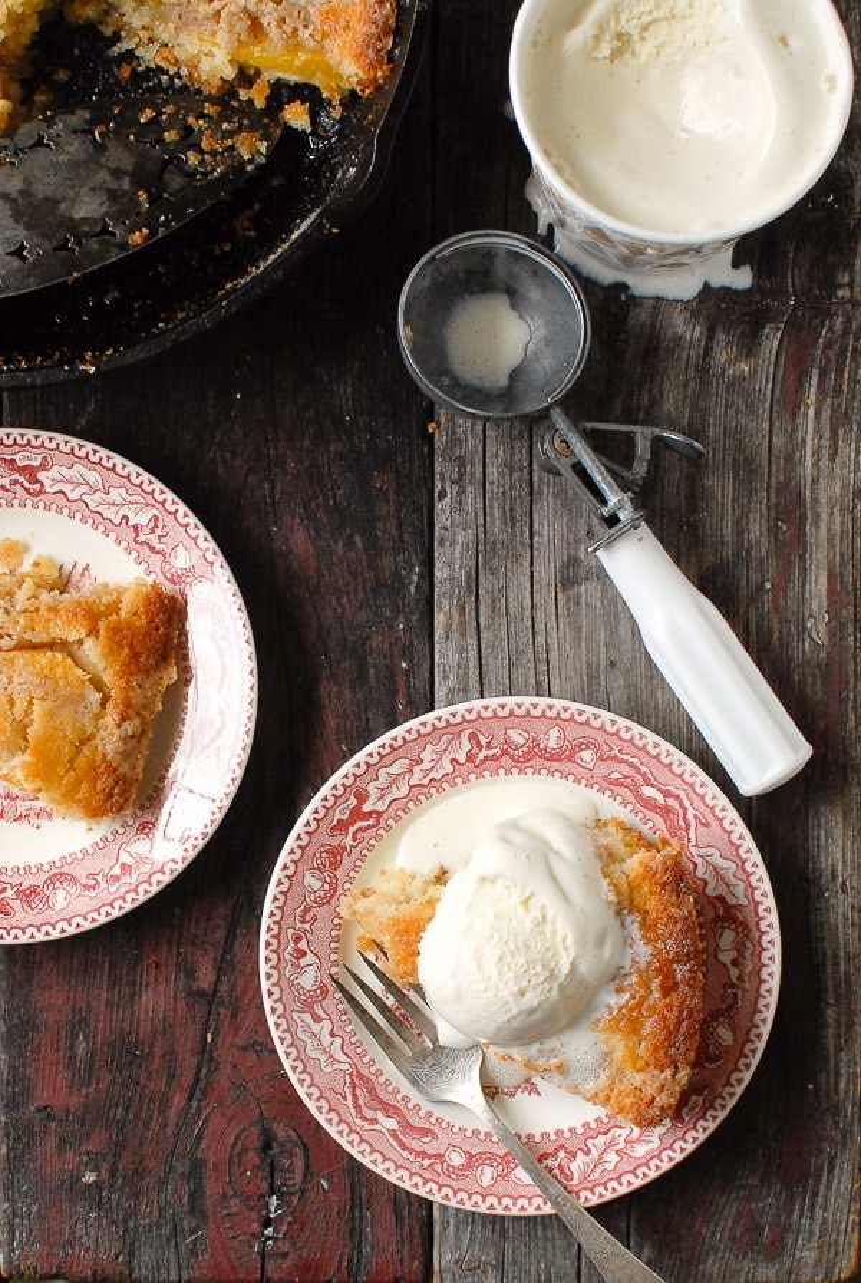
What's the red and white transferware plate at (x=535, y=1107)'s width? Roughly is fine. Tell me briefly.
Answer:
It measures about 17 cm.
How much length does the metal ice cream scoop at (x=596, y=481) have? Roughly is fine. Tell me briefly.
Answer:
It's about 21 cm long.
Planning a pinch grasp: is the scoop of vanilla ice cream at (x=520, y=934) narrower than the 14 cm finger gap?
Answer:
Yes.
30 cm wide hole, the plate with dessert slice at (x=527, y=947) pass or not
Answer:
Yes.
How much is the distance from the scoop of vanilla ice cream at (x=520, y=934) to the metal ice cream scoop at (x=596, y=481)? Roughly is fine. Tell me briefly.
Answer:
Close to 15 cm.
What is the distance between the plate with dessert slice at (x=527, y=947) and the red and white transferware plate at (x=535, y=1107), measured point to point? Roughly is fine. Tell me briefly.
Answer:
Around 7 cm.
